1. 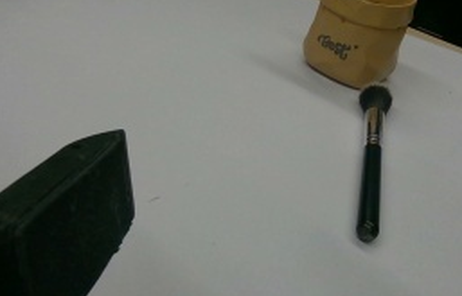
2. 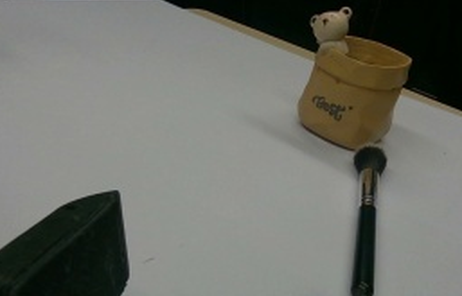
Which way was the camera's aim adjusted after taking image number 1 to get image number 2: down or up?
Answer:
Up
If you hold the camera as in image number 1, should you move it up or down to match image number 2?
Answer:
Up
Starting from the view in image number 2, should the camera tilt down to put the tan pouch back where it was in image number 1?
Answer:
Yes
